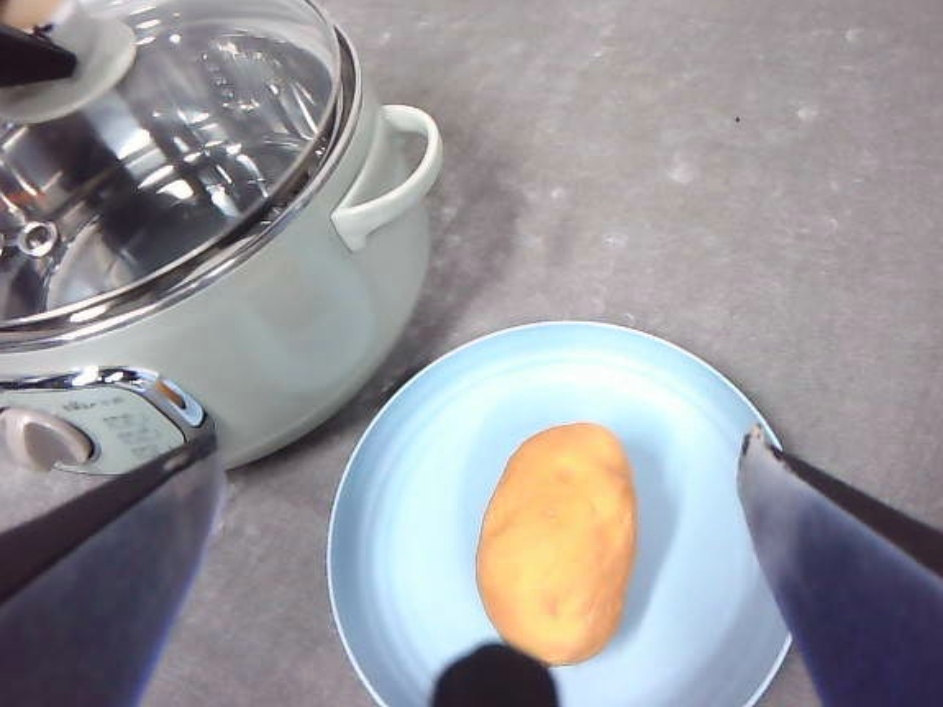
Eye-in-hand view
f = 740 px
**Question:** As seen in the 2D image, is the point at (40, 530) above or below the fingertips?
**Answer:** Below.

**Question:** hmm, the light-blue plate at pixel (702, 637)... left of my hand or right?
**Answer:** Right.

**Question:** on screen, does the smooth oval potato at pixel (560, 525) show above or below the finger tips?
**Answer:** Below.

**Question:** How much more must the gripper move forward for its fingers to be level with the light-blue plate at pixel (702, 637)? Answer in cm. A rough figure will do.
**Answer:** ~11 centimetres.

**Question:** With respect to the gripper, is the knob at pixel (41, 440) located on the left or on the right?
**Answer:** Left.

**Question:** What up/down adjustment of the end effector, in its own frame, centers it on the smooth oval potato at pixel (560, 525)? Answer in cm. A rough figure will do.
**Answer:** Down: 10 centimetres.

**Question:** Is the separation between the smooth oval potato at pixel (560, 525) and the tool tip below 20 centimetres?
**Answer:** Yes.

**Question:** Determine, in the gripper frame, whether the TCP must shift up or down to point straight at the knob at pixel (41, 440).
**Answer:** Down.

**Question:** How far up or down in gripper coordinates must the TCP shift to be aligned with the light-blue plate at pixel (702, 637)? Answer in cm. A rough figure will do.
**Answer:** Down: 16 centimetres.

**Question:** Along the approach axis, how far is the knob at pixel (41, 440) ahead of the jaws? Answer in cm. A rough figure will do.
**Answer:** ~15 centimetres.

